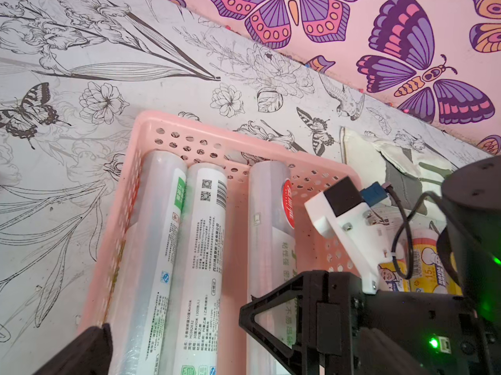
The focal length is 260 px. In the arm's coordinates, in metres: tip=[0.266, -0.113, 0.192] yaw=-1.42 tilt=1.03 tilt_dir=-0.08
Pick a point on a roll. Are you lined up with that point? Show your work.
Roll: pixel (136, 316)
Where the gripper would land if lowered vertically: (175, 349)
Offset right in the picture ≈ -0.031 m
Offset up in the picture ≈ 0.020 m
Picture right, in the arm's axes = (cos(yaw), sin(yaw)) = (cos(-1.42), sin(-1.42)) = (0.150, -0.989)
Picture up, in the arm's axes = (-sin(yaw), cos(yaw)) = (0.989, 0.150)
Move = offset right × picture right + offset up × picture up = -0.031 × (0.150, -0.989) + 0.020 × (0.989, 0.150) = (0.015, 0.034) m
Goal = tip + move = (0.266, -0.113) + (0.015, 0.034) = (0.281, -0.079) m
Length of the move = √(0.015² + 0.034²) = 0.037 m
Lined up (within 0.02 m)? 0.037 ≥ 0.02, so no
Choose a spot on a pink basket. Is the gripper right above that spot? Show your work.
Pink basket: pixel (201, 142)
Where the gripper would land if lowered vertically: (175, 349)
Offset right in the picture ≈ 0.005 m
Offset up in the picture ≈ 0.175 m
Picture right, in the arm's axes = (cos(yaw), sin(yaw)) = (cos(-1.42), sin(-1.42)) = (0.150, -0.989)
Picture up, in the arm's axes = (-sin(yaw), cos(yaw)) = (0.989, 0.150)
Move = offset right × picture right + offset up × picture up = 0.005 × (0.150, -0.989) + 0.175 × (0.989, 0.150) = (0.174, 0.021) m
Goal = tip + move = (0.266, -0.113) + (0.174, 0.021) = (0.440, -0.092) m
Length of the move = √(0.174² + 0.021²) = 0.175 m
Lined up (within 0.02 m)? 0.175 ≥ 0.02, so no
